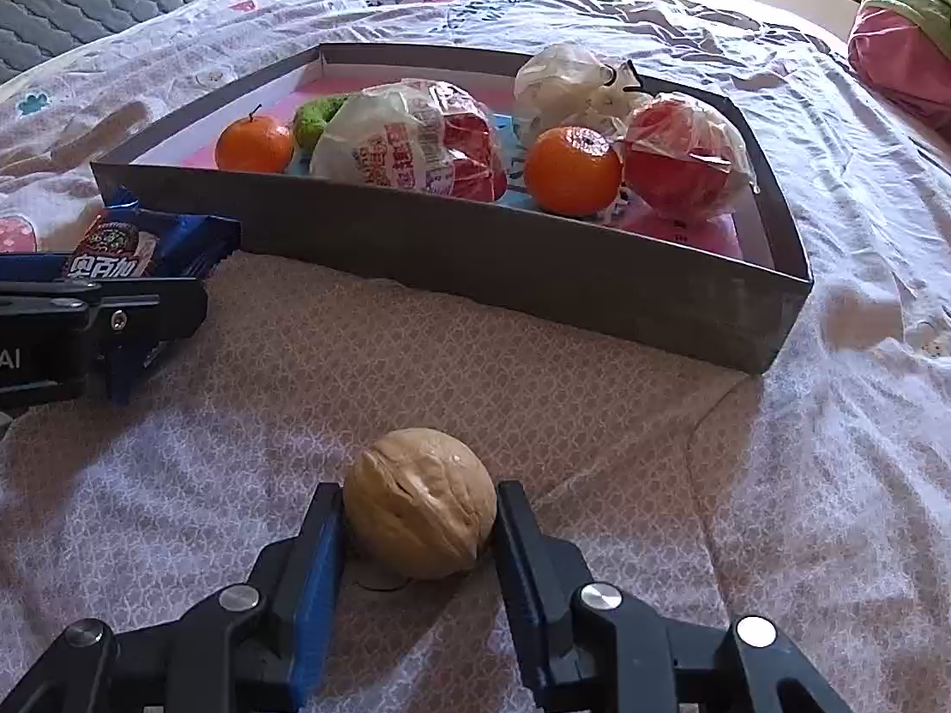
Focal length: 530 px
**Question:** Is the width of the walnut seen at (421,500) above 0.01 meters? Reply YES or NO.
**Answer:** YES

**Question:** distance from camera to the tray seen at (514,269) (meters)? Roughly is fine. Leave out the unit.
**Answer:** 0.16

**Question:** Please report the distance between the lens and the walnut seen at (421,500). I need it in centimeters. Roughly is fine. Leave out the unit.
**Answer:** 10

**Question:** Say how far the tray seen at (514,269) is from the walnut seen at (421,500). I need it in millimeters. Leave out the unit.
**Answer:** 89

